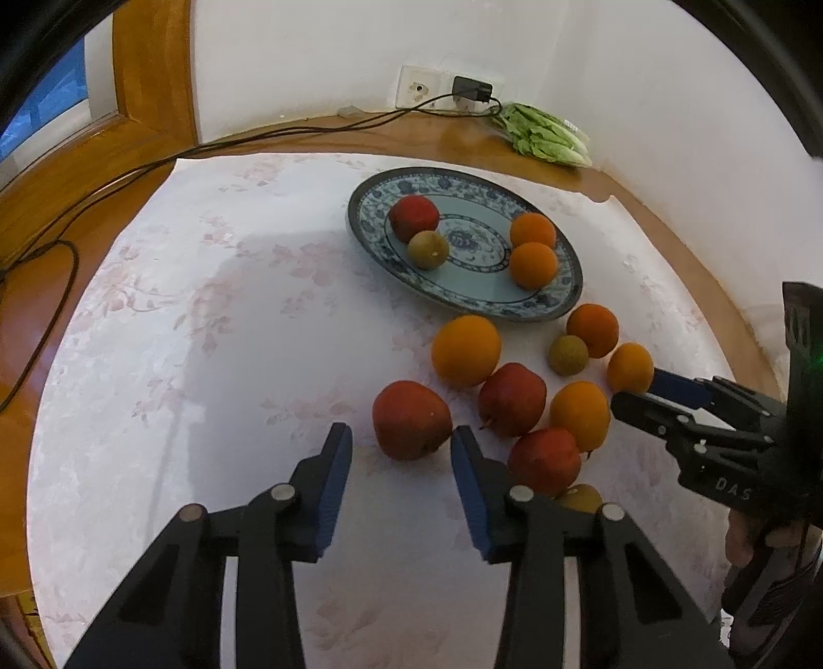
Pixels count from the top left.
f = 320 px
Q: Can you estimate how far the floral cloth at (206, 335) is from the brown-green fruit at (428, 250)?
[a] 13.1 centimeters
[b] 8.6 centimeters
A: a
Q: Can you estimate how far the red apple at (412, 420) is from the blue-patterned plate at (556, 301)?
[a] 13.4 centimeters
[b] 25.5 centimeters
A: a
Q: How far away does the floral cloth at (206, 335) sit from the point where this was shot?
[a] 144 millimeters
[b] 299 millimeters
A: a
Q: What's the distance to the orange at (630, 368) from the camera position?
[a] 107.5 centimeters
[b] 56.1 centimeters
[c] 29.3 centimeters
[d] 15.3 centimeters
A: d
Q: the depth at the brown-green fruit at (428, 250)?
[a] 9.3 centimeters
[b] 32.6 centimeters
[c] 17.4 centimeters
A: c
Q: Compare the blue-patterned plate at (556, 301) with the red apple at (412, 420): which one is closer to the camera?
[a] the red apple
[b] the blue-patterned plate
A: a
